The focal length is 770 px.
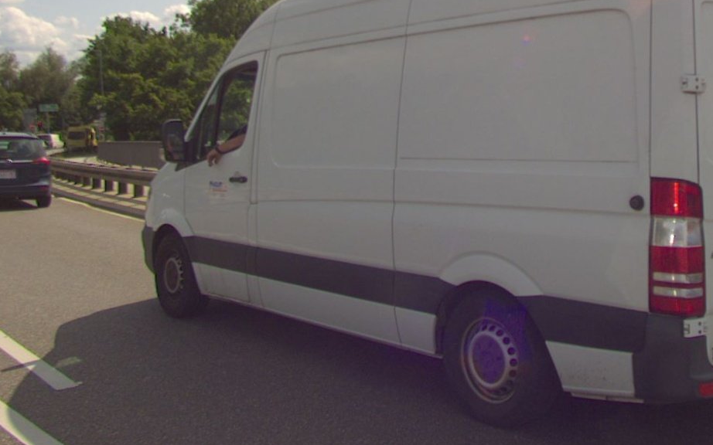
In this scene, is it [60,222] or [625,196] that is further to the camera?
[60,222]

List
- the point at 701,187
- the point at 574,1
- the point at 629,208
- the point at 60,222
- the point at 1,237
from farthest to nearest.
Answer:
the point at 60,222, the point at 1,237, the point at 574,1, the point at 629,208, the point at 701,187

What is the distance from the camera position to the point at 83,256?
11054 millimetres

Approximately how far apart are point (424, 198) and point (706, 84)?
5.70ft

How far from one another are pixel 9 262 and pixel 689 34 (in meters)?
9.48

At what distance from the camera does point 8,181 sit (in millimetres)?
17090

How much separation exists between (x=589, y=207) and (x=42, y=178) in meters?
16.0

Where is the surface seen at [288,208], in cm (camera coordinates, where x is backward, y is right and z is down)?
(-533, -43, -9)

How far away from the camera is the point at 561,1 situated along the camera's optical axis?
355 centimetres

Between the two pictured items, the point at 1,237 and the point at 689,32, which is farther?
the point at 1,237

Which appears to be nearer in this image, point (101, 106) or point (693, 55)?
point (693, 55)

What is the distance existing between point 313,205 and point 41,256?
7001 millimetres

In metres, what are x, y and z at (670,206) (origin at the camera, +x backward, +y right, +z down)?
(-3.10, 1.32, -0.05)

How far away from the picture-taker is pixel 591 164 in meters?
3.41

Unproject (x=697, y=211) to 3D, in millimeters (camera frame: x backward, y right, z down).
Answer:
(-3006, 1398, -32)

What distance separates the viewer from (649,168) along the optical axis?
3170 millimetres

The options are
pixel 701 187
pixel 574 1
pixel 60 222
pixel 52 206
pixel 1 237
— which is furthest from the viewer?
pixel 52 206

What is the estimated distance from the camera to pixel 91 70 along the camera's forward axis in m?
72.3

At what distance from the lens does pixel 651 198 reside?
3.16m

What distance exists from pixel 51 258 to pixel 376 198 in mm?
7526

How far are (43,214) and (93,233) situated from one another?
4.57 metres

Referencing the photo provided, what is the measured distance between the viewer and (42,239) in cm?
1302

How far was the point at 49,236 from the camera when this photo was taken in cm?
1327
